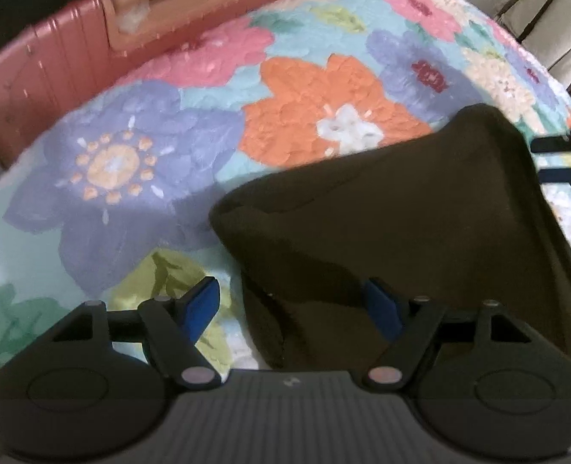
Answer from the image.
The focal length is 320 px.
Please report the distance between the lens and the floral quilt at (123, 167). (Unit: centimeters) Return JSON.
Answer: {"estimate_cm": 17.0}
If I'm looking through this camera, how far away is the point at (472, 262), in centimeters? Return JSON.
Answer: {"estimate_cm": 19.8}
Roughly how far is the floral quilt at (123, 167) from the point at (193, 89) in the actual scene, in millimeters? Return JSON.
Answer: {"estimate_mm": 76}
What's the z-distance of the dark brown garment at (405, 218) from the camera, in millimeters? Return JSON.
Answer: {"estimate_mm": 198}
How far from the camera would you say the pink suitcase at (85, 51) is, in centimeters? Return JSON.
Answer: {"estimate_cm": 18.2}
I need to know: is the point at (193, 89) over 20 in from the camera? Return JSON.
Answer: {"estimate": false}
